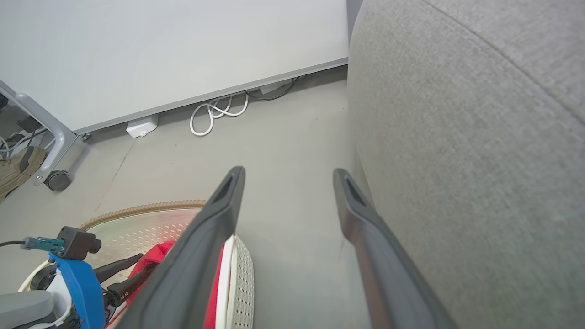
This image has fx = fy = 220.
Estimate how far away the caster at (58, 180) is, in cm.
62.2
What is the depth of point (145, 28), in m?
0.504
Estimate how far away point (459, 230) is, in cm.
11.2
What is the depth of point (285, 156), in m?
0.540
